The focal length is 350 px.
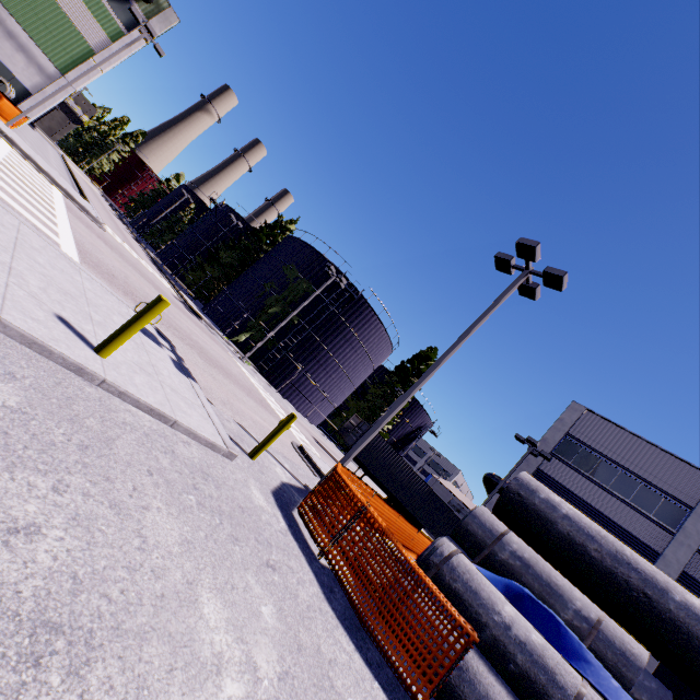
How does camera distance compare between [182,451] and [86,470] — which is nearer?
[86,470]

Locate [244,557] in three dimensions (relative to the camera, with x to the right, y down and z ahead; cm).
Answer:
(-127, 249, 420)

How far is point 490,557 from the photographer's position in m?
11.8

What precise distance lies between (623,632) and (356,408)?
35045 millimetres

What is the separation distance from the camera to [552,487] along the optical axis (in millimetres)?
22844

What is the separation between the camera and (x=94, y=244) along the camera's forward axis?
14164 mm

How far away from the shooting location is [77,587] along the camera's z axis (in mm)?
2225

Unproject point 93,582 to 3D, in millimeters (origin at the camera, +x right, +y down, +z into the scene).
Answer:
(-1719, 1558, 2346)

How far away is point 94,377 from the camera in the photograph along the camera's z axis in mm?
4492

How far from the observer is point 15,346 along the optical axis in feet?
12.4

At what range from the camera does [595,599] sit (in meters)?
5.49

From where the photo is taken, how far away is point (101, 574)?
2438mm

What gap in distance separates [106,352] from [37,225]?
275 inches

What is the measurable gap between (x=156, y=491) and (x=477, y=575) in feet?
19.9

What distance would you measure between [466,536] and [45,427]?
42.5 feet

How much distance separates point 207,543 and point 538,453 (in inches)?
962

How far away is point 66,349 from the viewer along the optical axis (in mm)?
4305

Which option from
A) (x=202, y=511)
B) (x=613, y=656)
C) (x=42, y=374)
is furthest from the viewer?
(x=613, y=656)

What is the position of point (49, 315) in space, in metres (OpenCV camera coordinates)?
(-4.02, -0.46, 4.68)

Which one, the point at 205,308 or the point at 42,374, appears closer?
the point at 42,374

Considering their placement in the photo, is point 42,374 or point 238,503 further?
point 238,503

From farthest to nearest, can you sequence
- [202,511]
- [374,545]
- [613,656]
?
1. [613,656]
2. [374,545]
3. [202,511]

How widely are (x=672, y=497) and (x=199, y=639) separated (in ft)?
89.4
